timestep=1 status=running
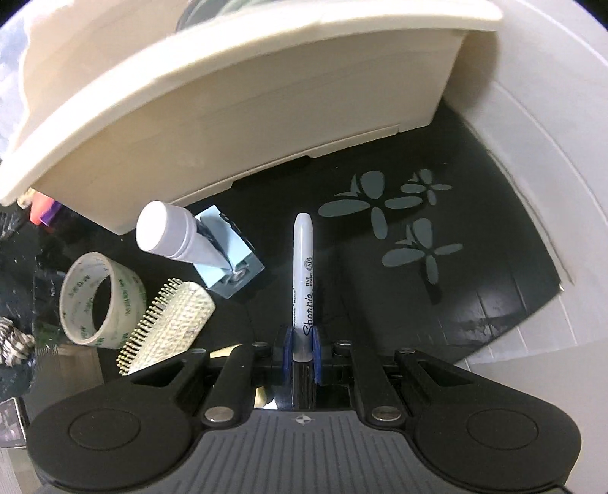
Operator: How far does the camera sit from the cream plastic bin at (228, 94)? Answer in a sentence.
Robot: The cream plastic bin at (228, 94) lies at roughly 16.2 centimeters from the camera.
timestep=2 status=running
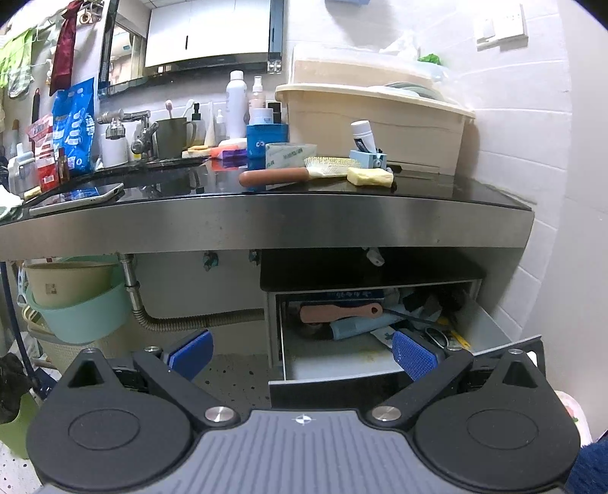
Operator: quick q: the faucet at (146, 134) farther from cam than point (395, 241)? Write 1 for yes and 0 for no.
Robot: 1
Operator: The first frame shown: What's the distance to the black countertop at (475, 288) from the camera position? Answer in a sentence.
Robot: By my estimate, the black countertop at (475, 288) is 21.4 centimeters from the camera.
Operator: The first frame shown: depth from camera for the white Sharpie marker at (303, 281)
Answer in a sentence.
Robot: From where the picture was taken, the white Sharpie marker at (303, 281) is about 13.6 centimeters away.
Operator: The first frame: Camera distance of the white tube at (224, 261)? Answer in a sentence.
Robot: The camera sees the white tube at (224, 261) at a depth of 19.6 centimeters.
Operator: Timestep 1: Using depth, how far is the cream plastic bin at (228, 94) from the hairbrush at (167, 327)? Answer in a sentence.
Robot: The Euclidean distance from the cream plastic bin at (228, 94) to the hairbrush at (167, 327) measures 18.3 centimeters.
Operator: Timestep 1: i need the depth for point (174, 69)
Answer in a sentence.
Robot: The depth at point (174, 69) is 11.1 centimeters.
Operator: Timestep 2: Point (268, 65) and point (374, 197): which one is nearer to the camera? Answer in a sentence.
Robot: Of the two, point (268, 65) and point (374, 197), the one nearest the camera is point (374, 197).
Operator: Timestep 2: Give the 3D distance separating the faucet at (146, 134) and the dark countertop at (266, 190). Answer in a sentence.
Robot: In the real scene, the faucet at (146, 134) and the dark countertop at (266, 190) are separated by 61.9 centimeters, point to point.
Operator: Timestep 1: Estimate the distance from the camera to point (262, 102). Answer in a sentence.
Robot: Measured from the camera, point (262, 102) is 18.1 centimeters away.
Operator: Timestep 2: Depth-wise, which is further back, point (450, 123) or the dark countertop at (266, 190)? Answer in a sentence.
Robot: Between point (450, 123) and the dark countertop at (266, 190), the object deeper in the scene is point (450, 123).
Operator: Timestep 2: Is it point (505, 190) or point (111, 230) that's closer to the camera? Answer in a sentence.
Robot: Weighing point (505, 190) against point (111, 230) for camera distance, the nearer is point (111, 230).
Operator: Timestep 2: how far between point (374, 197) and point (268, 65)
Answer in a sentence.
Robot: Point (374, 197) and point (268, 65) are 68.8 centimeters apart.
